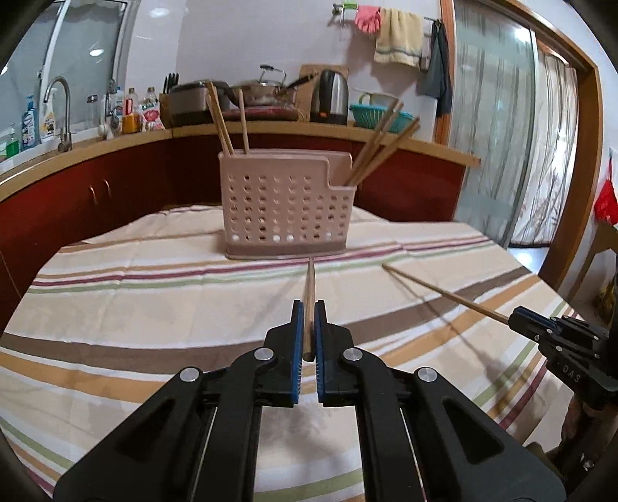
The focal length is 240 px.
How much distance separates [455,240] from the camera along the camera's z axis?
46.1 centimetres

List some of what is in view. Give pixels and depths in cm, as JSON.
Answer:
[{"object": "pink caddy", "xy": [286, 209], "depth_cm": 30.9}, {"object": "striped tablecloth", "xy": [155, 294], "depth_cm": 25.1}]

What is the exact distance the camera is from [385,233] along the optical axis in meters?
0.45

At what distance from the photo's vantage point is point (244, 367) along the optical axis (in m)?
0.07

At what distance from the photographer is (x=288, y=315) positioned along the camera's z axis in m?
0.25

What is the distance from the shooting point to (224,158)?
262 mm

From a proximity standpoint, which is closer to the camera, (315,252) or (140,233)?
(315,252)

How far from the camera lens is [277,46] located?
990 mm

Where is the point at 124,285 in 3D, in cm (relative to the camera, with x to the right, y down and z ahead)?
(-25.3, 4.9, 25.3)

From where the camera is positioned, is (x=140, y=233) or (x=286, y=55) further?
(x=286, y=55)

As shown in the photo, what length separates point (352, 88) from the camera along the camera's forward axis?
1035 millimetres

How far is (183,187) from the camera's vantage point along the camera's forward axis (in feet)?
2.97

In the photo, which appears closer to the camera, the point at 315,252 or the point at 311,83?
the point at 315,252

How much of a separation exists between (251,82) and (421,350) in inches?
41.68

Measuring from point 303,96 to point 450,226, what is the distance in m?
0.99

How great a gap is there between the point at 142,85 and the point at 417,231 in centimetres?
168.5

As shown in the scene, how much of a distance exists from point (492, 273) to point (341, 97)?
0.77 meters

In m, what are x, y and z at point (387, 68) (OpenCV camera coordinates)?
(0.410, -0.949, 0.933)
